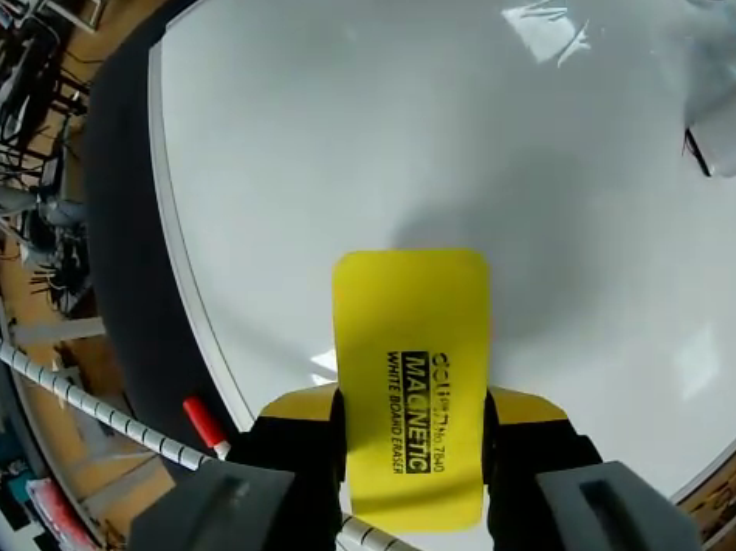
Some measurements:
**Question:** Please tell me the depth of the yellow eraser at pixel (x=409, y=336) as seen from the camera.
**Answer:** 9.1 cm

**Question:** Is pixel (x=358, y=509) or pixel (x=460, y=132) the nearer one?
**Answer:** Pixel (x=358, y=509)

**Question:** How far into the scene is pixel (x=309, y=132), counting from the camera?
**Answer:** 17.4 cm

